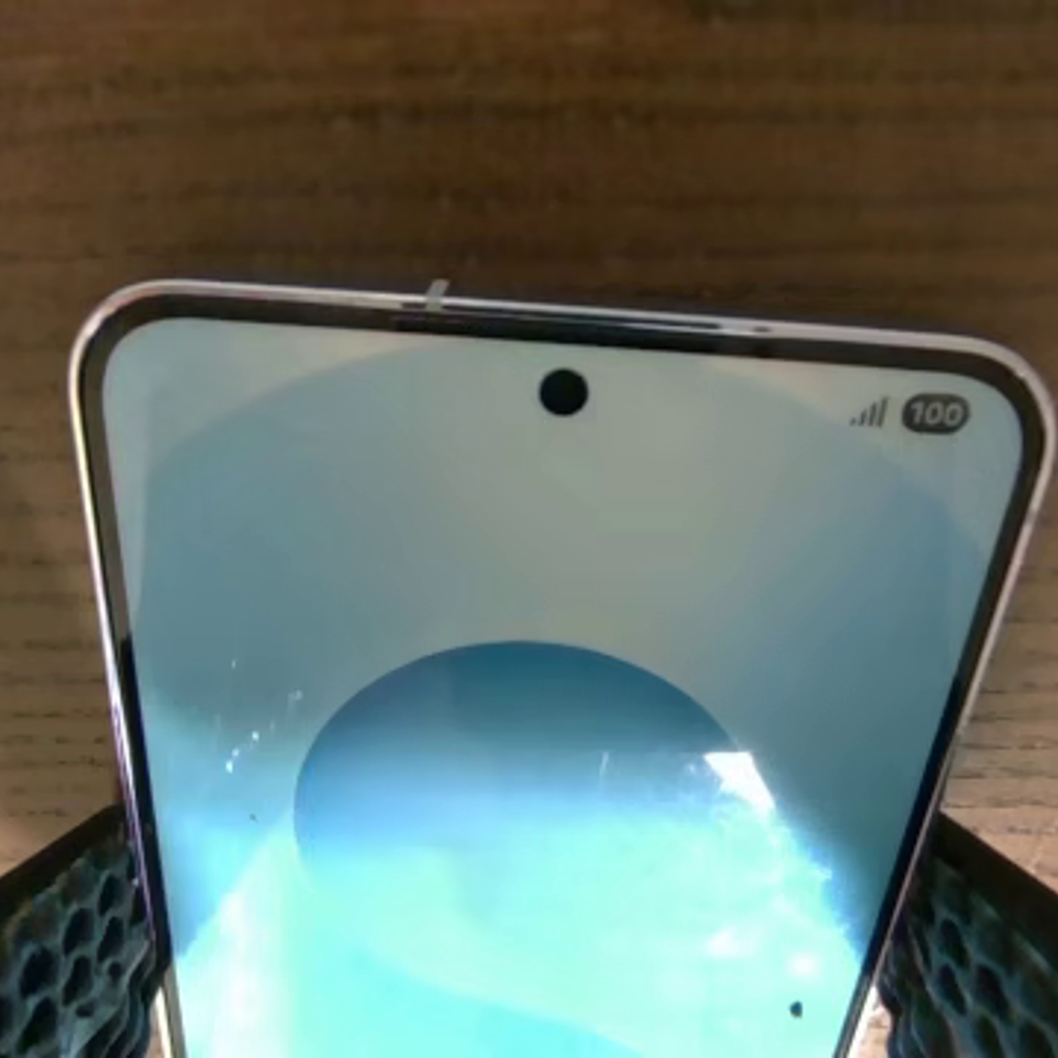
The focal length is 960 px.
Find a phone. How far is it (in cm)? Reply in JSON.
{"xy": [556, 562], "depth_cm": 7.0}
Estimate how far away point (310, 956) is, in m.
0.089
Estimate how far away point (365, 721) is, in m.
0.077
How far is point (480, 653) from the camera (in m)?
0.074
